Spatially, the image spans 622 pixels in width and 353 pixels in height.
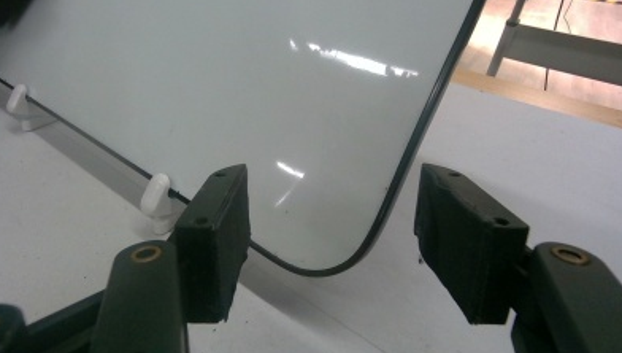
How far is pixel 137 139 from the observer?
0.20 metres

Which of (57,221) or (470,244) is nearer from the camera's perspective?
(470,244)

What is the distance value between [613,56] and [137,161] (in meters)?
1.74

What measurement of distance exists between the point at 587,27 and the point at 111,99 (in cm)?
296.4

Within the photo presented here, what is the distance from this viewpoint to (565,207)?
23.6 cm

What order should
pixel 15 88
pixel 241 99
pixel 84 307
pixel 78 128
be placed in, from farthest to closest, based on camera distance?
pixel 15 88, pixel 78 128, pixel 241 99, pixel 84 307

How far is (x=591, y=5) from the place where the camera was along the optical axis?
2.36m

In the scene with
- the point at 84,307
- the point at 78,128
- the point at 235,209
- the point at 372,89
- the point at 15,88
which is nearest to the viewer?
the point at 84,307

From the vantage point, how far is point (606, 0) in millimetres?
2340

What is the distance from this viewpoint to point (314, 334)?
16.2 centimetres

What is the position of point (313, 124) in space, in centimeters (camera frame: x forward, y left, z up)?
(15.8, -0.1, 2.4)

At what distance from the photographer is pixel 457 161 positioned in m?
0.27

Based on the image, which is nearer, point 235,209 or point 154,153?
point 235,209

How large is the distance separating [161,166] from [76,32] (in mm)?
133

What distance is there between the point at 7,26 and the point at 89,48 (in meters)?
0.12

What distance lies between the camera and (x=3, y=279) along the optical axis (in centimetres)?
17.2

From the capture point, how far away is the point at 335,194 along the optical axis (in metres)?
0.15

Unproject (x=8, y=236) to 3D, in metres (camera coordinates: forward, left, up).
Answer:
(0.191, 0.172, -0.034)

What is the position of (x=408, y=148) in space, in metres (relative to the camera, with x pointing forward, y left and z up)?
(0.142, -0.040, 0.011)

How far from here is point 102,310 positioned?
5.3 cm

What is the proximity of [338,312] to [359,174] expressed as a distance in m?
0.07

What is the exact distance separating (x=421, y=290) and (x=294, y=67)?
0.13m

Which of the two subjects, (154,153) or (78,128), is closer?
(154,153)
